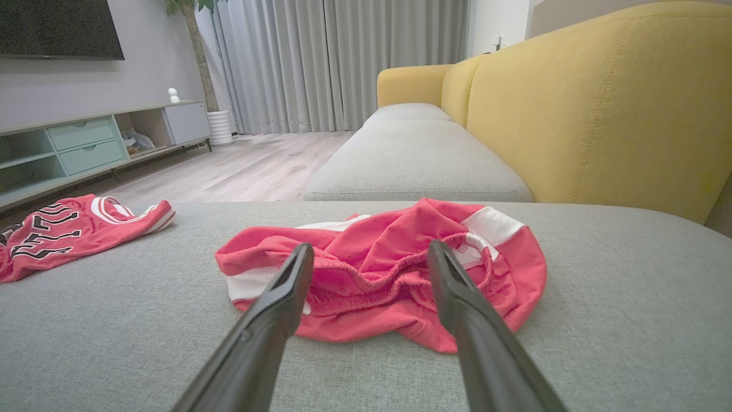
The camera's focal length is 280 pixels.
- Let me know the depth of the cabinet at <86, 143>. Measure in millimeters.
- 1770 millimetres
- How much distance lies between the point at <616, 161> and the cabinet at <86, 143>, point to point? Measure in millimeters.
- 2656 millimetres
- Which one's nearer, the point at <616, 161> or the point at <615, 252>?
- the point at <615, 252>
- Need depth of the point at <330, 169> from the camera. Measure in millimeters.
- 778 millimetres
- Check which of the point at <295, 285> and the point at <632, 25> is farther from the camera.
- the point at <632, 25>
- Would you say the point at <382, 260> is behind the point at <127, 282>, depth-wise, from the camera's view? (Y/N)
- N
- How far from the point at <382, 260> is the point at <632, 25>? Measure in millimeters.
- 603 millimetres
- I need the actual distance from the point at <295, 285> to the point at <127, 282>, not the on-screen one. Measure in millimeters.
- 325 millimetres
